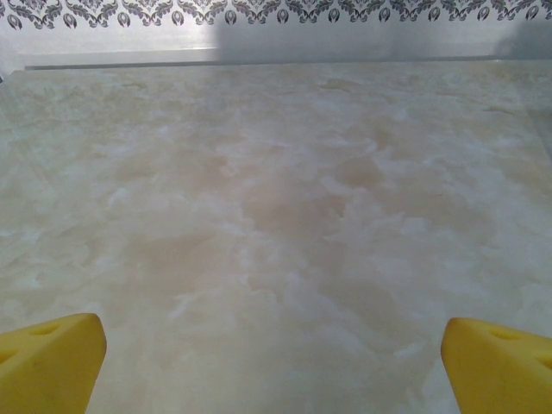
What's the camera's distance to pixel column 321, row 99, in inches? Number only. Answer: 13.3
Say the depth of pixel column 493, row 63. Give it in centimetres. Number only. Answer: 39.9
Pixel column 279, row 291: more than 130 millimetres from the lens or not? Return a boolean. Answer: True
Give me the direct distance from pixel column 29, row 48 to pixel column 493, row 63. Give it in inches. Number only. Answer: 21.5
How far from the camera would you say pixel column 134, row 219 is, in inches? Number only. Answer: 8.9
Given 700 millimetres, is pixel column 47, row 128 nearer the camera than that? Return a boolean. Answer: True
